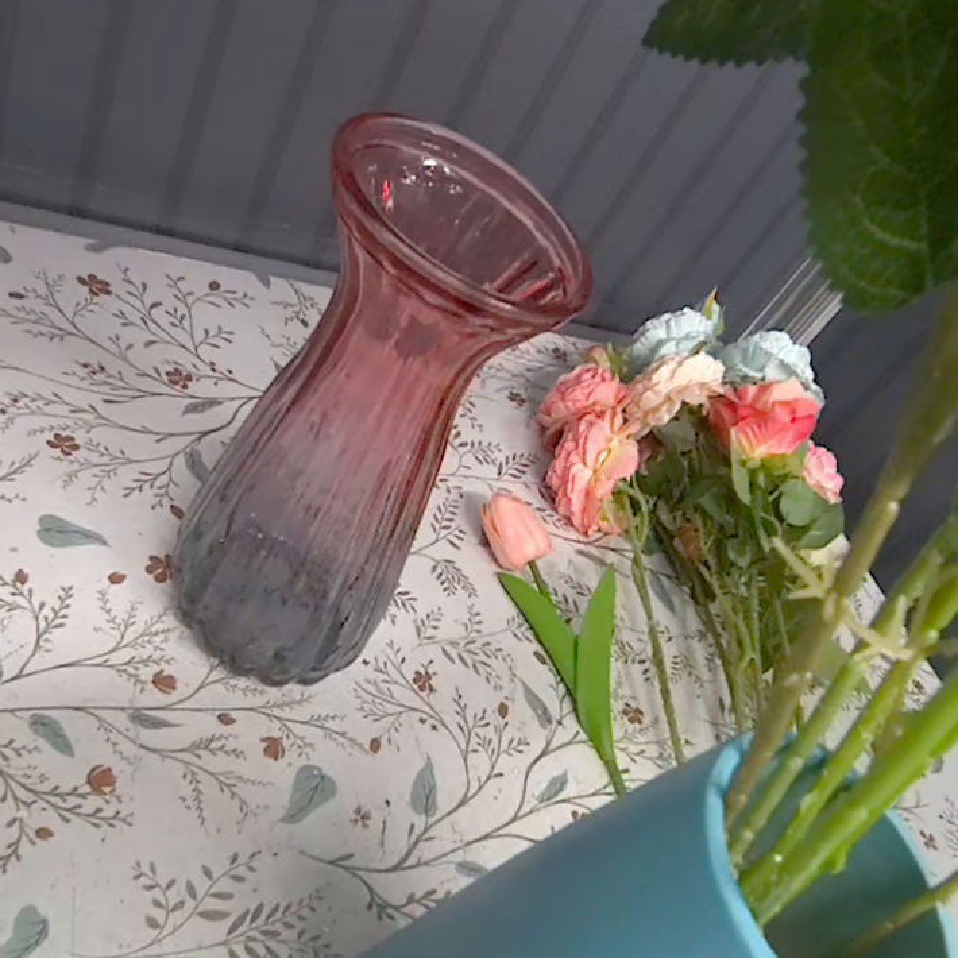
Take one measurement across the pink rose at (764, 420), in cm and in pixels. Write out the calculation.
Physical size ≈ 6.9 cm
Opposite edges: (715, 431), (820, 409)
Size in pixels = sqrt((820 - 715)^2 + (431 - 409)^2) = 107 px
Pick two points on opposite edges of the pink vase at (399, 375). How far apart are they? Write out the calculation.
Physical size ≈ 22.3 cm
Opposite edges: (277, 683), (488, 152)
Size in pixels = sqrt((488 - 277)^2 + (683 - 152)^2) = 571 px
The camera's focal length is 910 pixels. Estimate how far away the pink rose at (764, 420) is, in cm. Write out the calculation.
Distance from the camera = focal length * physical size / size in pixels = 910 * 6.9 / 107 = 58.7 cm
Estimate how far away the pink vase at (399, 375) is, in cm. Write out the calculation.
Distance from the camera = focal length * physical size / size in pixels = 910 * 22.3 / 571 = 35.5 cm
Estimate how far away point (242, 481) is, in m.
0.370
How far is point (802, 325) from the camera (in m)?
0.869
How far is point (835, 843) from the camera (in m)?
0.198
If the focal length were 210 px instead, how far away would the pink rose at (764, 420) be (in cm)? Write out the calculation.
Distance from the camera = focal length * physical size / size in pixels = 210 * 6.9 / 107 = 13.5 cm
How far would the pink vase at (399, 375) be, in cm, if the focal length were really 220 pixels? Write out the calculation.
Distance from the camera = focal length * physical size / size in pixels = 220 * 22.3 / 571 = 8.6 cm
